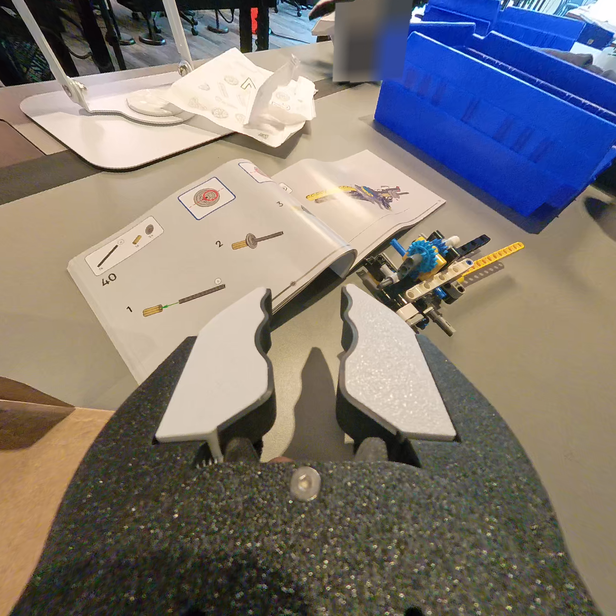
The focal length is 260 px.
Please tell me whether the blue plastic bin near (500, 116) or the point at (66, 339) is farther from the camera.

The blue plastic bin near (500, 116).

Tell me which of the partly built lego model near (430, 276) and the point at (312, 124) is more distant from the lens.

The point at (312, 124).

Which is closer to the camera if you compare the open instruction booklet near (233, 246) and the point at (487, 16)?

The open instruction booklet near (233, 246).

